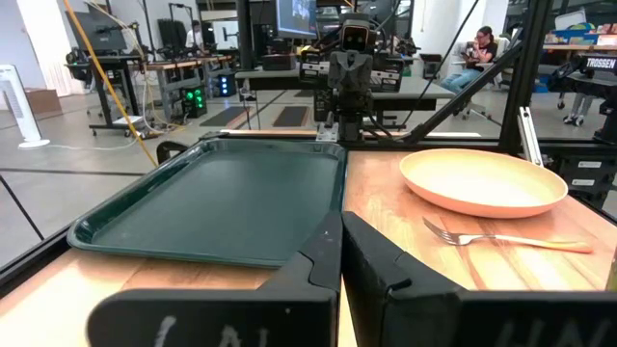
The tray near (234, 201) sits 44.5cm from the gripper's fingertips.
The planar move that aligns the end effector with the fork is 18.2cm to the right and 16.4cm down.
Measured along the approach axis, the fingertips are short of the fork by 26.6cm.
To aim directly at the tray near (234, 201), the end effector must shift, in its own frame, down.
